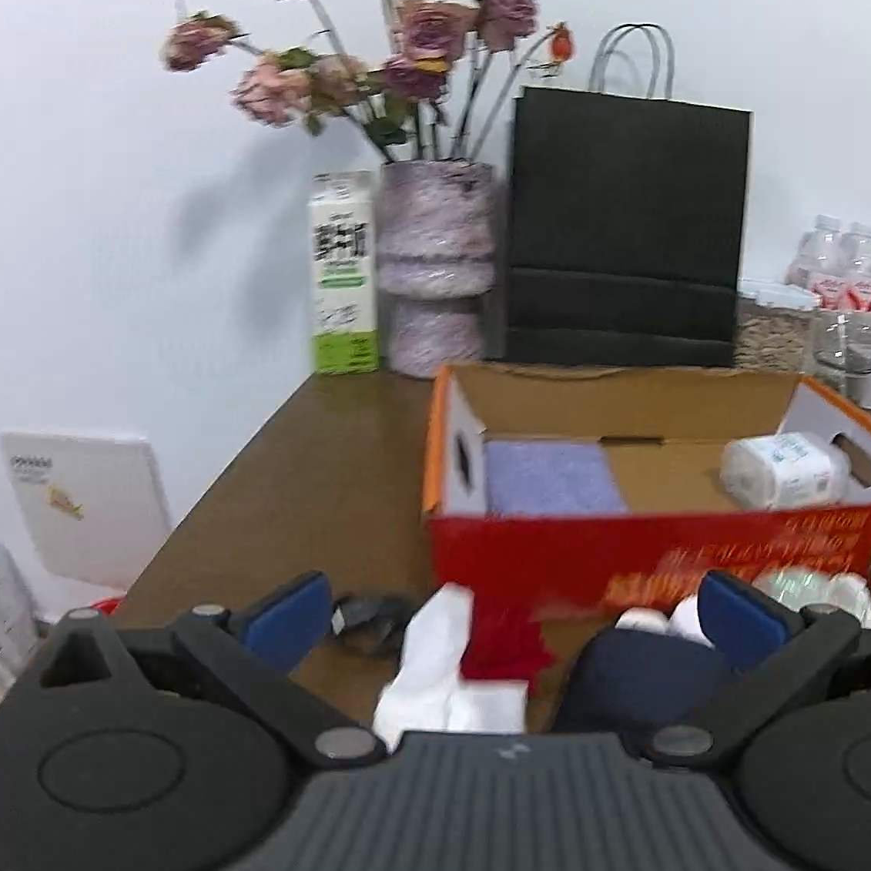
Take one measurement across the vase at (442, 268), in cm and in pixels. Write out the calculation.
Physical size ~ 12.6 cm
Edges: (379, 270), (493, 267)
Apparent size = sqrt((493 - 379)**2 + (270 - 267)**2) = 114 px
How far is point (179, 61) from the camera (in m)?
0.411
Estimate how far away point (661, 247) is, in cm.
58.6
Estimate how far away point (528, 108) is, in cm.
53.4
